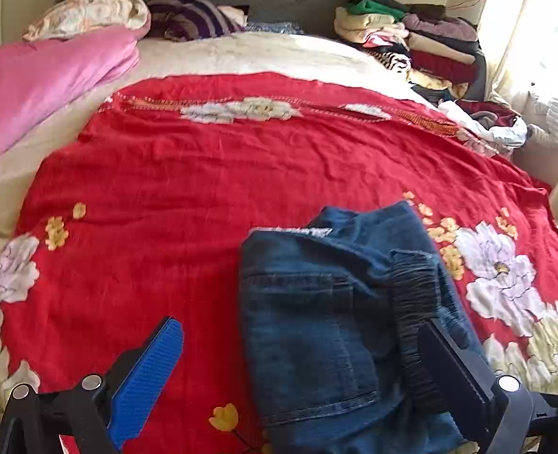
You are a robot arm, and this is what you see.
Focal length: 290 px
1. What's the camera depth reading for the point at (231,427)?
roughly 0.151 m
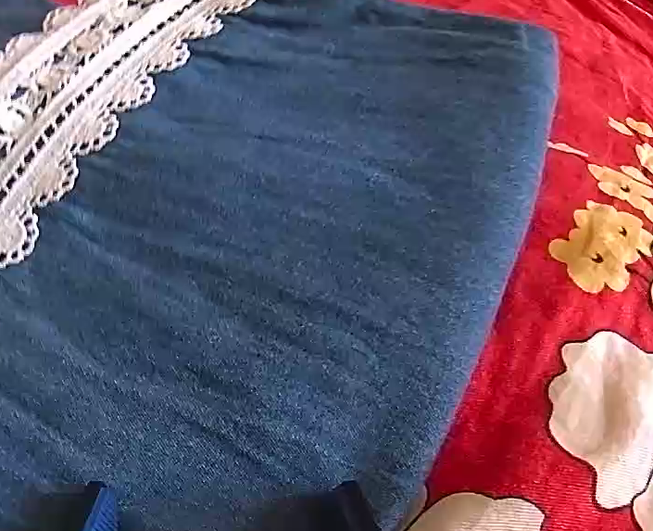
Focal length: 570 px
2. What's the camera depth reading for the point at (275,53)?
roughly 0.182 m
